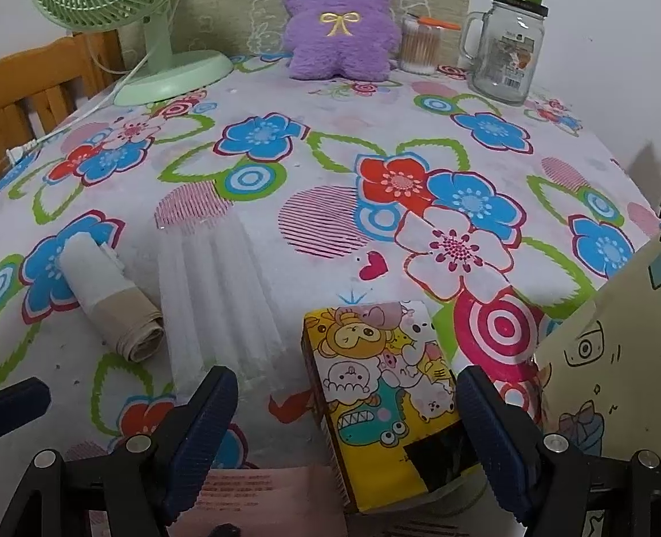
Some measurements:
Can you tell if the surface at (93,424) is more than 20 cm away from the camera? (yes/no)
No.
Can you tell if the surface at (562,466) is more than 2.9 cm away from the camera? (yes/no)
Yes.
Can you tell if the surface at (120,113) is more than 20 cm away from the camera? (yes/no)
Yes.
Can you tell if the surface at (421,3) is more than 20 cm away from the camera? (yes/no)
Yes.
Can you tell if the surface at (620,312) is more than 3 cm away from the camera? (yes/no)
Yes.
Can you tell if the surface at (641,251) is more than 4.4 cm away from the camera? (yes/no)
Yes.
